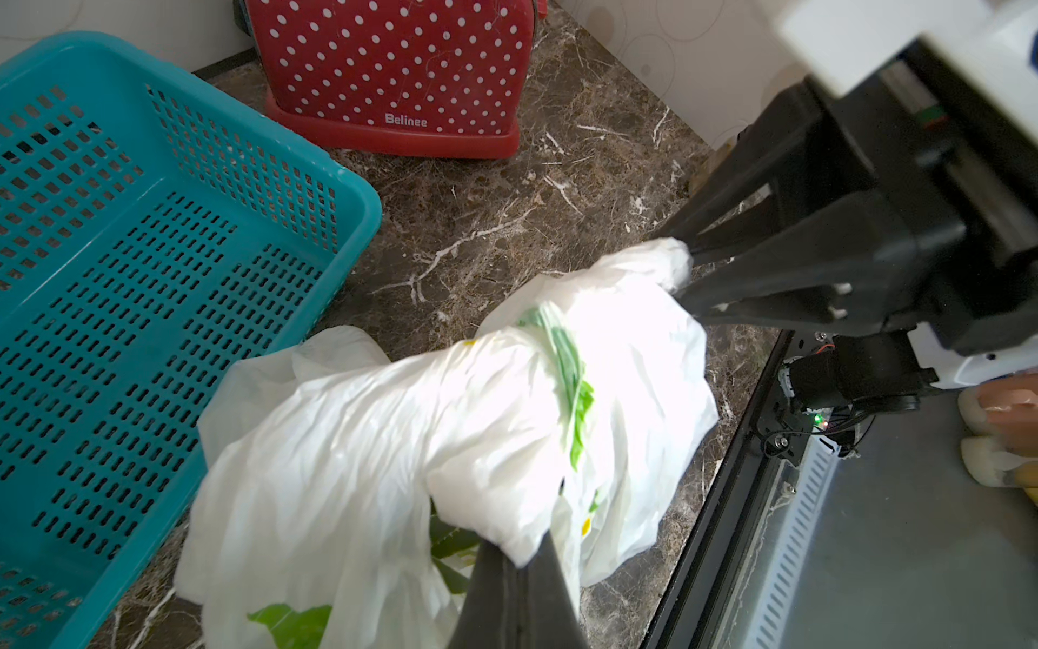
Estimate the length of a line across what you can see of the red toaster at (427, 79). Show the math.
True span: about 24.3 cm
Edge pixels: (268, 79), (524, 79)
Span in pixels = 524 - 268 = 256 px
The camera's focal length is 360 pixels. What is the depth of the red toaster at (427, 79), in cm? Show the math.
Distance from the camera = focal length * true span / span in pixels = 360 * 24.3 / 256 = 34.2 cm
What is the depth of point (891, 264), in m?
0.10
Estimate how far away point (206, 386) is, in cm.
30.8
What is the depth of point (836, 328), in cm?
14.3
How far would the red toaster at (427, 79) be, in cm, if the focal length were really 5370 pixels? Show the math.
Distance from the camera = focal length * true span / span in pixels = 5370 * 24.3 / 256 = 509.7 cm
